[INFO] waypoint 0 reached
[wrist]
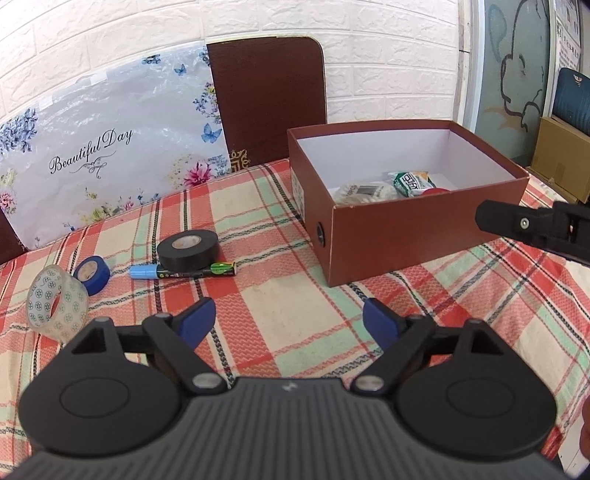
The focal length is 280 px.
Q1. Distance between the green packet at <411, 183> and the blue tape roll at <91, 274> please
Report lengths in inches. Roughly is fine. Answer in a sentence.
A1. A straight line from the green packet at <411, 183> to the blue tape roll at <91, 274> would be 18 inches long.

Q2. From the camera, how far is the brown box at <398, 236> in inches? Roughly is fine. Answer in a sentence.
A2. The camera's distance to the brown box at <398, 236> comes out to 10 inches.

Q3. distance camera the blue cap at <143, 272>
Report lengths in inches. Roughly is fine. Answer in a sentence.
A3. Relative to the camera, the blue cap at <143, 272> sits at a depth of 11 inches.

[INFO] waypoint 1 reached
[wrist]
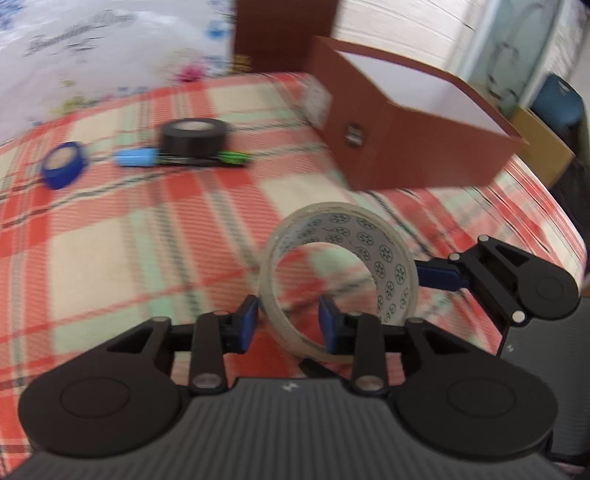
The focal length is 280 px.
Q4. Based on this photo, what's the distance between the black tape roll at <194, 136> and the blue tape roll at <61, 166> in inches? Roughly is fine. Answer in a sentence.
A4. The black tape roll at <194, 136> and the blue tape roll at <61, 166> sit about 6 inches from each other.

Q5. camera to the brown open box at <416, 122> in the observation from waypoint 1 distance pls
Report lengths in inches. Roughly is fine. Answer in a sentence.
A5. Relative to the camera, the brown open box at <416, 122> in the observation from waypoint 1 sits at a depth of 8 inches.

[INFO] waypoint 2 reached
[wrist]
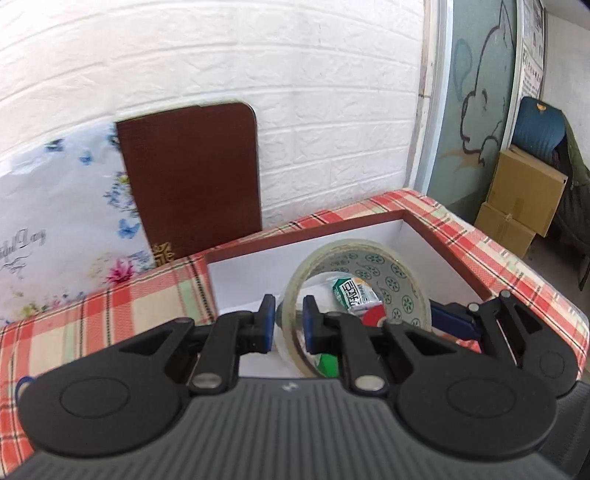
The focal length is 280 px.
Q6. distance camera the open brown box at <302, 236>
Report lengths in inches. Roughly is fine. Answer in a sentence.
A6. The camera depth at the open brown box at <302, 236> is 13 inches.

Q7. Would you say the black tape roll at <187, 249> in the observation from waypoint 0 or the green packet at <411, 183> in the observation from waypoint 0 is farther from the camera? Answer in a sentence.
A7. From the camera's viewpoint, the farther of the black tape roll at <187, 249> in the observation from waypoint 0 and the green packet at <411, 183> in the observation from waypoint 0 is the green packet.

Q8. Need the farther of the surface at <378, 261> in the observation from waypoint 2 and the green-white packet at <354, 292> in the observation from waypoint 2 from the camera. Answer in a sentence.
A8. Between the surface at <378, 261> in the observation from waypoint 2 and the green-white packet at <354, 292> in the observation from waypoint 2, the one lying at greater depth is the green-white packet at <354, 292> in the observation from waypoint 2.

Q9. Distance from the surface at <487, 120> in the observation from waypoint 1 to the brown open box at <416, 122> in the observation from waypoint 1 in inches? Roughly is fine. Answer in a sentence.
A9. The estimated distance from the surface at <487, 120> in the observation from waypoint 1 to the brown open box at <416, 122> in the observation from waypoint 1 is 10 inches.

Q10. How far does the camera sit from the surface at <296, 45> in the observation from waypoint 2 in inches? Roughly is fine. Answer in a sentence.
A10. The z-distance from the camera to the surface at <296, 45> in the observation from waypoint 2 is 15 inches.

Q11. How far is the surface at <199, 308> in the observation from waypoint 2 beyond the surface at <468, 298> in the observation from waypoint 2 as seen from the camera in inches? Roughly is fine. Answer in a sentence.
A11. The depth of the surface at <199, 308> in the observation from waypoint 2 exceeds that of the surface at <468, 298> in the observation from waypoint 2 by 3 inches.

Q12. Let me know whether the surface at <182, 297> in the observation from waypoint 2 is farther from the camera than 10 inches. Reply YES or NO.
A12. YES

